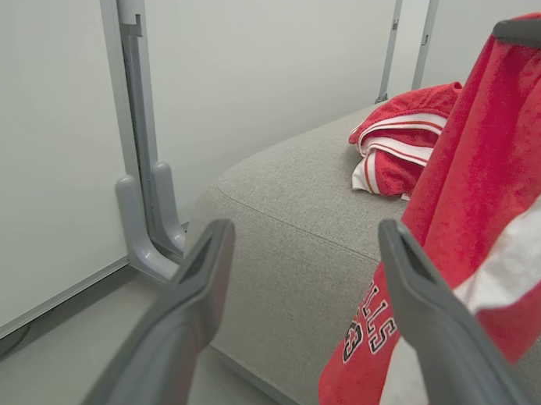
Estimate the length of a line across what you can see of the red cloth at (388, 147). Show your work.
Real size ≈ 12.0 cm
Edges: (367, 190), (417, 89)
Size in pixels = sqrt((417 - 367)^2 + (190 - 89)^2) = 113 px
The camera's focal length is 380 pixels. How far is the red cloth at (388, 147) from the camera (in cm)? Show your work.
Depth = focal length * real size / size in pixels = 380 * 12.0 / 113 = 40.4 cm
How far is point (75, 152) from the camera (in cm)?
57.4
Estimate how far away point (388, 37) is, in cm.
139.5
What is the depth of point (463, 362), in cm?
6.5
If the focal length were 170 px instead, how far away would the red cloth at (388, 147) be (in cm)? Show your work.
Depth = focal length * real size / size in pixels = 170 * 12.0 / 113 = 18.1 cm
